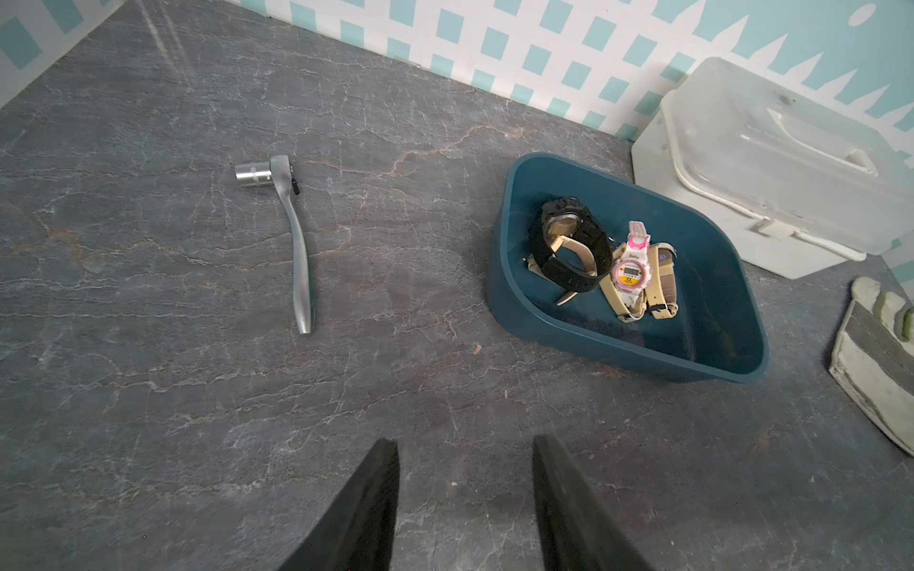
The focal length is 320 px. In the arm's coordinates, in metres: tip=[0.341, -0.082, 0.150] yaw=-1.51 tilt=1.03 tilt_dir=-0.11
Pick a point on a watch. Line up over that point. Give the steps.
Watch: at (566, 227)
Where the gripper would land: (402, 469)
Gap right in the picture ~ 0.137 m
Gap up in the picture ~ 0.193 m
Picture right, in the arm's axes = (cos(yaw), sin(yaw)) = (cos(-1.51), sin(-1.51)) = (0.061, -0.998)
Picture up, in the arm's axes = (-sin(yaw), cos(yaw)) = (0.998, 0.061)
Move = gap right * picture right + gap up * picture up = 0.137 * (0.061, -0.998) + 0.193 * (0.998, 0.061) = (0.201, -0.125) m
New position = tip + move = (0.341, -0.082) + (0.201, -0.125) = (0.542, -0.207) m
Length of the move = sqrt(0.201**2 + (-0.125)**2) = 0.237 m
Lined up already (within 0.02 m)? 0.237 >= 0.02, so no
